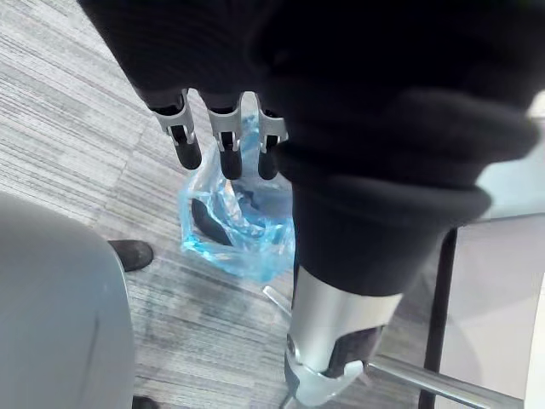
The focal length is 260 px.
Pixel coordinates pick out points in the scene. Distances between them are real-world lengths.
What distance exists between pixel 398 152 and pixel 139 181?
1.965 ft

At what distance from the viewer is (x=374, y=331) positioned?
9.3 cm

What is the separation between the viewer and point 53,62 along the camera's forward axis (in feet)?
1.664

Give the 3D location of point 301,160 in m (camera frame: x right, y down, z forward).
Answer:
(0.006, -0.013, 0.066)

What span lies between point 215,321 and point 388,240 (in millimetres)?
609

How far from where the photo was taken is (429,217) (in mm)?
61

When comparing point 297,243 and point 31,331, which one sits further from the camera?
point 31,331

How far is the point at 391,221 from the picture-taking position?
6.2 cm

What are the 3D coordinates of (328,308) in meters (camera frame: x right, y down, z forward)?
(0.017, 0.032, 0.087)

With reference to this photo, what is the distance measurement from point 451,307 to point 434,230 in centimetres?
108.5

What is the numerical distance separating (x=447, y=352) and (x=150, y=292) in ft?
3.139

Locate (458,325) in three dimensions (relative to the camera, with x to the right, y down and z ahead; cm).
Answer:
(61.5, 38.2, 87.7)

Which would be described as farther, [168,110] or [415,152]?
[168,110]

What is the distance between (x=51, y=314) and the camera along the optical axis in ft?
0.515

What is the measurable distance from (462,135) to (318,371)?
102 millimetres

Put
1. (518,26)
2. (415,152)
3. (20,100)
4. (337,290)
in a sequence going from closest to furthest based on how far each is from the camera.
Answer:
1. (518,26)
2. (415,152)
3. (337,290)
4. (20,100)

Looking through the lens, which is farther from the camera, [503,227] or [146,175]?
[503,227]

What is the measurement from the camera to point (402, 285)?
3.16 inches

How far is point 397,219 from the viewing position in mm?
61

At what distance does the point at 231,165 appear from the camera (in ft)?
0.538

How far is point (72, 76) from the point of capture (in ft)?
1.707

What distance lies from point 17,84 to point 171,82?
647 mm

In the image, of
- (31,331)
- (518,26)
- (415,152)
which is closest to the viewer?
(518,26)
